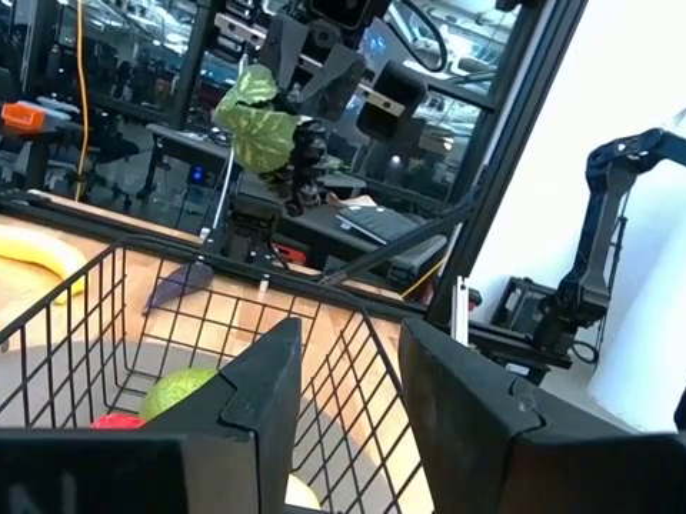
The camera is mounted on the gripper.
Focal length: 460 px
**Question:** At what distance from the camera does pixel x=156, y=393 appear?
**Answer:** 12.1 in

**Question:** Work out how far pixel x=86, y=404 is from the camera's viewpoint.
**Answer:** 13.8 in

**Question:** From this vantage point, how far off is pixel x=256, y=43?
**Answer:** 15.2 in

